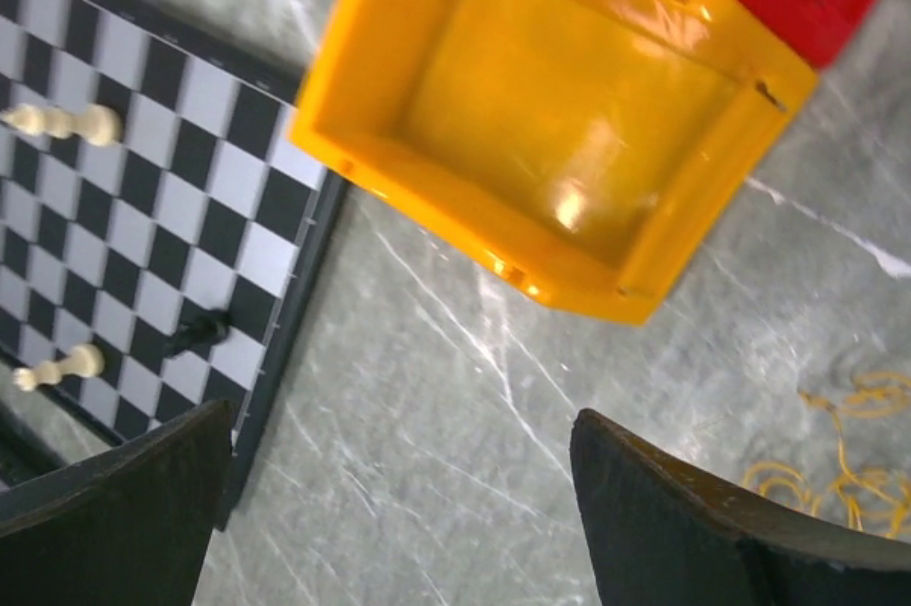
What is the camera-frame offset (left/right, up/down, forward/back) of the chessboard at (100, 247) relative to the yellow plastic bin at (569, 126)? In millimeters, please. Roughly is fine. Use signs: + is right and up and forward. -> [-299, -39, +125]
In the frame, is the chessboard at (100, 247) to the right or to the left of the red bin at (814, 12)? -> left
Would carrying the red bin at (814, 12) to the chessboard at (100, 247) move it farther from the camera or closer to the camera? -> farther
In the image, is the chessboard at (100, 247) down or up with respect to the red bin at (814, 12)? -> down
